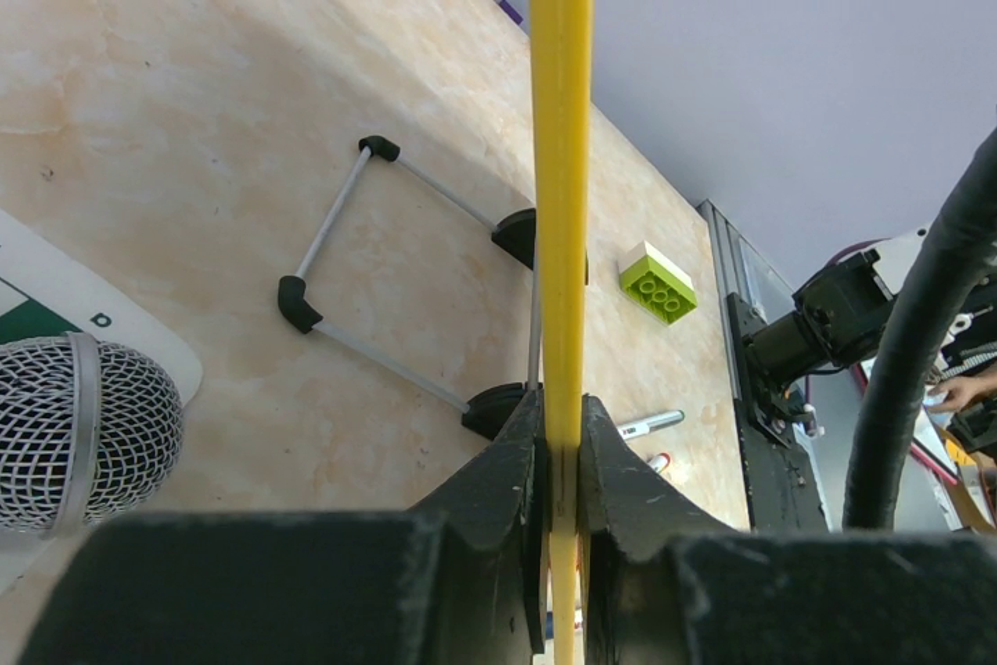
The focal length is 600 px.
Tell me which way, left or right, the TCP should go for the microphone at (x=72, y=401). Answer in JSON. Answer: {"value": "left"}
